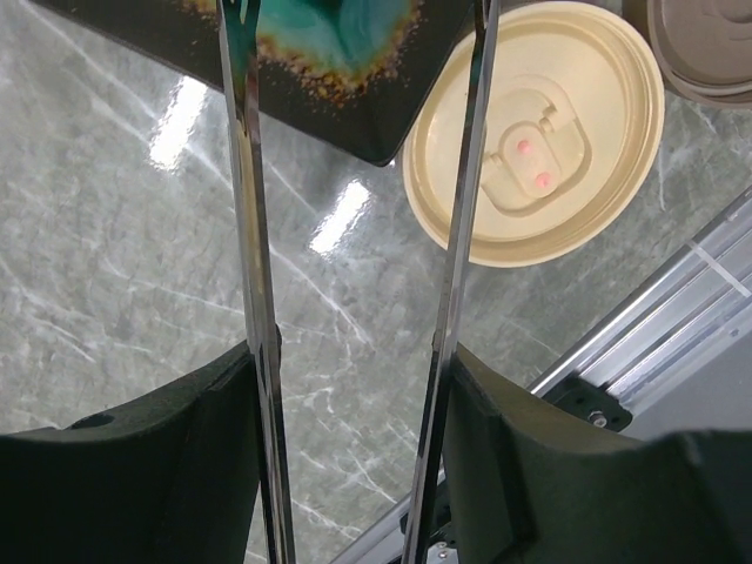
Operator: Quick one: lateral offset from the jaws to the cream lid at (535, 129)?
[1] right 3 inches
[2] left 3 inches
Robot: 1
Operator: How far must you still advance to be level with the cream lid at (535, 129)?
[1] 2 inches
[2] 4 inches
[3] 1 inch
Robot: 2
